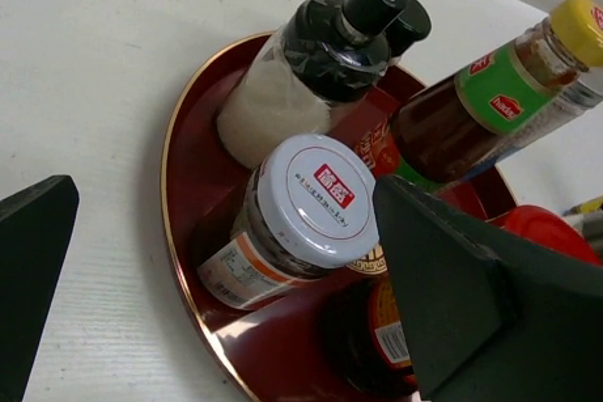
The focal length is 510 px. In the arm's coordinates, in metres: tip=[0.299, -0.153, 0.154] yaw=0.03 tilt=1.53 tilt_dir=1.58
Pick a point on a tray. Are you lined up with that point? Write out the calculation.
Tray: at (302, 394)
Spot straight below the gripper: (98, 317)
Gap right in the picture ≈ 0.114 m
Gap up in the picture ≈ -0.027 m
Picture right, in the arm's axes = (cos(yaw), sin(yaw)) = (cos(0.03), sin(0.03)) = (1.000, 0.030)
Picture up, in the arm's axes = (-sin(yaw), cos(yaw)) = (-0.030, 1.000)
Move = gap right * picture right + gap up * picture up = 0.114 * (1.000, 0.030) + (-0.027) * (-0.030, 1.000) = (0.115, -0.024) m
Goal = tip + move = (0.299, -0.153) + (0.115, -0.024) = (0.414, -0.177) m
Length of the move = sqrt(0.115^2 + (-0.024)^2) = 0.117 m
Lined up (within 0.02 m)? 0.117 >= 0.02, so no
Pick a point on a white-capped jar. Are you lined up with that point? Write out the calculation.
White-capped jar: at (305, 221)
Spot straight below the gripper: (98, 317)
Gap right in the picture ≈ 0.058 m
Gap up in the picture ≈ 0.020 m
Picture right, in the arm's axes = (cos(yaw), sin(yaw)) = (cos(0.03), sin(0.03)) = (1.000, 0.030)
Picture up, in the arm's axes = (-sin(yaw), cos(yaw)) = (-0.030, 1.000)
Move = gap right * picture right + gap up * picture up = 0.058 * (1.000, 0.030) + 0.020 * (-0.030, 1.000) = (0.057, 0.022) m
Goal = tip + move = (0.299, -0.153) + (0.057, 0.022) = (0.356, -0.131) m
Length of the move = sqrt(0.057^2 + 0.022^2) = 0.061 m
Lined up (within 0.02 m)? 0.061 >= 0.02, so no
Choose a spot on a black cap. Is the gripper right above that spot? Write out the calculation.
Black cap: at (377, 1)
Spot straight below the gripper: (98, 317)
Gap right in the picture ≈ 0.076 m
Gap up in the picture ≈ 0.117 m
Picture right, in the arm's axes = (cos(yaw), sin(yaw)) = (cos(0.03), sin(0.03)) = (1.000, 0.030)
Picture up, in the arm's axes = (-sin(yaw), cos(yaw)) = (-0.030, 1.000)
Move = gap right * picture right + gap up * picture up = 0.076 * (1.000, 0.030) + 0.117 * (-0.030, 1.000) = (0.072, 0.119) m
Goal = tip + move = (0.299, -0.153) + (0.072, 0.119) = (0.371, -0.034) m
Length of the move = sqrt(0.072^2 + 0.119^2) = 0.139 m
Lined up (within 0.02 m)? 0.139 >= 0.02, so no
